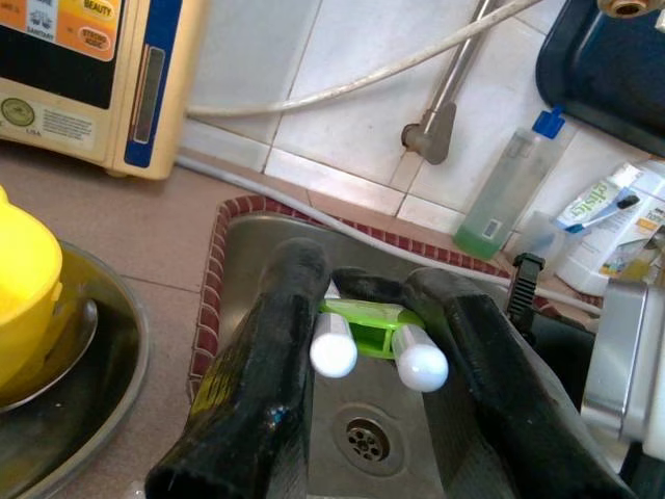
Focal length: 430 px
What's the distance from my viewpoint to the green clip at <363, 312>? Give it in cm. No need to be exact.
9 cm.
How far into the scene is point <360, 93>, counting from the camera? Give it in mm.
494 mm.
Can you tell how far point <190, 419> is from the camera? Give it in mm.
57 mm.
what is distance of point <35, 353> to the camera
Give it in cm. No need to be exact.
16 cm.
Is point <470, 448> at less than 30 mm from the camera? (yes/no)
No.
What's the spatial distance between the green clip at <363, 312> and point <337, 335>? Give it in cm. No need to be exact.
2 cm.
